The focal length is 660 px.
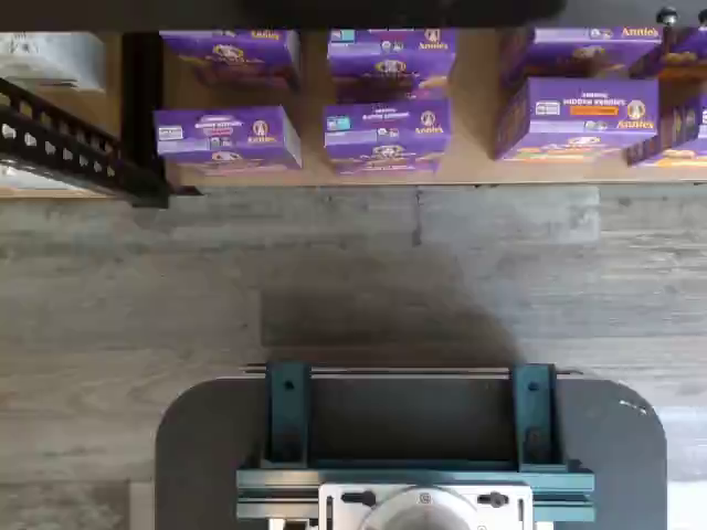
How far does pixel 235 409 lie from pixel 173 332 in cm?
37.4

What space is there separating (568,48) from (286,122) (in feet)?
1.01

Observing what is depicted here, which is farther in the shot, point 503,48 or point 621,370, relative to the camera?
point 621,370

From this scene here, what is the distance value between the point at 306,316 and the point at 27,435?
17.82 inches

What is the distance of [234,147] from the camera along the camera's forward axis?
2.329 feet

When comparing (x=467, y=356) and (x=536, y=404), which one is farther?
(x=467, y=356)

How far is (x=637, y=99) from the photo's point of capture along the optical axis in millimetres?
702

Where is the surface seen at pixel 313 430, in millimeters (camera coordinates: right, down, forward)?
(-49, 150, 655)

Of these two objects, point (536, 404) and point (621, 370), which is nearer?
point (536, 404)

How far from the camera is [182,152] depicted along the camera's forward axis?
2.347ft

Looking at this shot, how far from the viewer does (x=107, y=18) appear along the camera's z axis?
0.32 metres

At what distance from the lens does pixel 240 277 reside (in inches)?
38.77

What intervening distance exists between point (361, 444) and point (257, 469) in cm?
11.0

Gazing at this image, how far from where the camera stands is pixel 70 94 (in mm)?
885

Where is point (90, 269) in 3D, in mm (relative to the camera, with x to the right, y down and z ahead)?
(-404, -11, 991)

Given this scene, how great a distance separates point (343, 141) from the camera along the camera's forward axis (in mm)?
706

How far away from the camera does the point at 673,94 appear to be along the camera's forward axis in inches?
31.51

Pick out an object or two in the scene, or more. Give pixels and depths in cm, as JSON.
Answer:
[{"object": "round white plate", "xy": [426, 508], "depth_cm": 56.3}]
